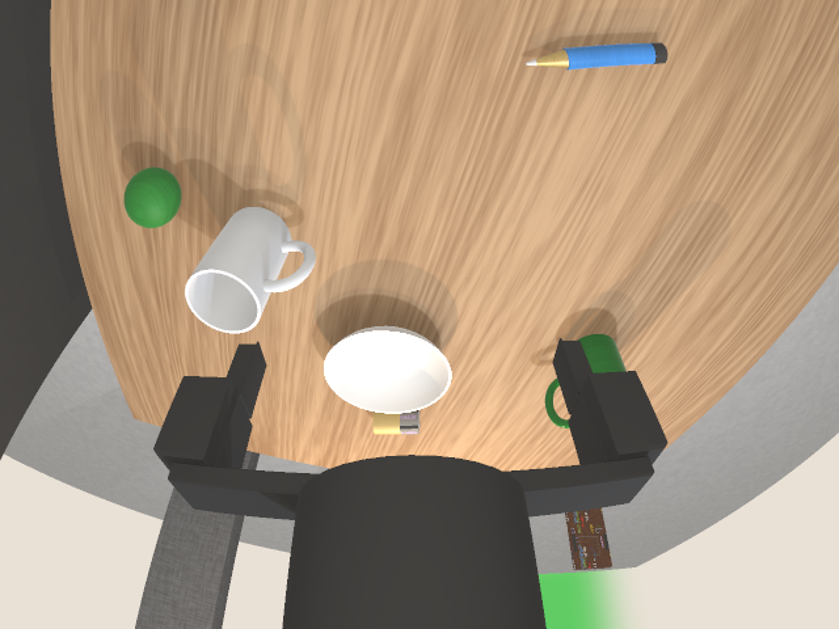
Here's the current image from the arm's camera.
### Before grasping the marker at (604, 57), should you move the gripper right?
Yes

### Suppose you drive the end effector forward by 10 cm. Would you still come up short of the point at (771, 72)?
Yes

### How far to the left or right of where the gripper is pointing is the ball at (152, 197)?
22.0 cm left

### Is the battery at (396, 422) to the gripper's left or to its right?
Left

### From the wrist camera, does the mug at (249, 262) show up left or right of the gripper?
Left

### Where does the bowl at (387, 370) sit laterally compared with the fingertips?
2.9 cm left

